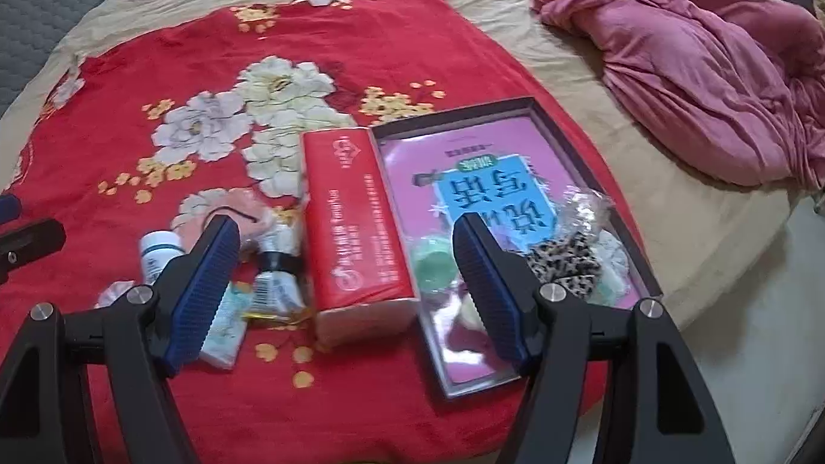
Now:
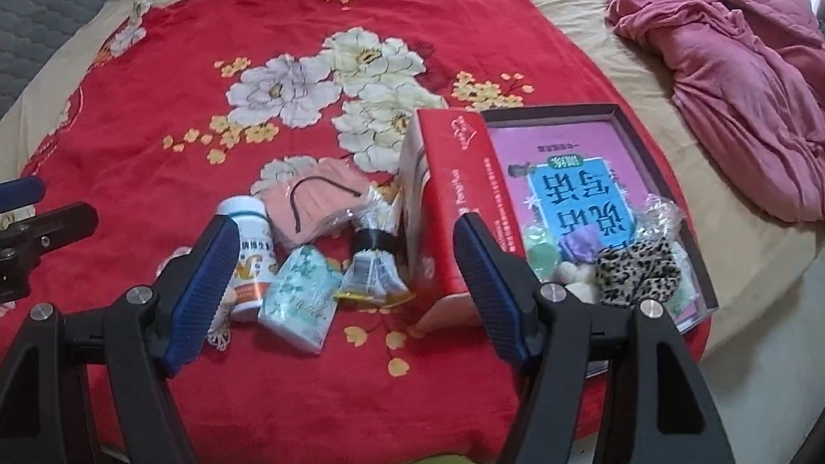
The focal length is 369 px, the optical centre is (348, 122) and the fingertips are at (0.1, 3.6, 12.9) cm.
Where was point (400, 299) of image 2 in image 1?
[301, 316]
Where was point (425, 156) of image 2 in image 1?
[307, 179]
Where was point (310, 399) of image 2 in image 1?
[226, 412]
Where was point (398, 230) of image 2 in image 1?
[299, 250]
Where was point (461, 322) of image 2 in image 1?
[360, 335]
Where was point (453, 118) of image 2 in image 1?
[336, 139]
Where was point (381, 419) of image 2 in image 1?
[291, 429]
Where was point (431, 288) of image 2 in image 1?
[313, 304]
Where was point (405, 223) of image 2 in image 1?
[304, 244]
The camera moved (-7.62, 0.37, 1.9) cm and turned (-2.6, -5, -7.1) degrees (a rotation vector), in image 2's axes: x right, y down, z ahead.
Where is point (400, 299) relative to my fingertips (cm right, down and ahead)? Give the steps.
Same point in image 1: (301, 316)
Lens distortion: too large to triangulate
Estimated depth ≈ 27.0 cm
Right of the camera ≈ 4.2 cm
Down from the camera ≈ 14.2 cm
Offset = (right, down, depth) - fingertips = (4.2, 14.2, 27.0) - (0.1, 3.6, 12.9) = (4.1, 10.6, 14.1) cm
Between the fingers? no
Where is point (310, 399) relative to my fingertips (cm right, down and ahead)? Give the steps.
Same point in image 1: (226, 412)
Lens distortion: too large to triangulate
Estimated depth ≈ 21.7 cm
Right of the camera ≈ -2.8 cm
Down from the camera ≈ 20.7 cm
Offset = (right, down, depth) - fingertips = (-2.8, 20.7, 21.7) - (0.1, 3.6, 12.9) = (-2.9, 17.1, 8.8) cm
Between the fingers? no
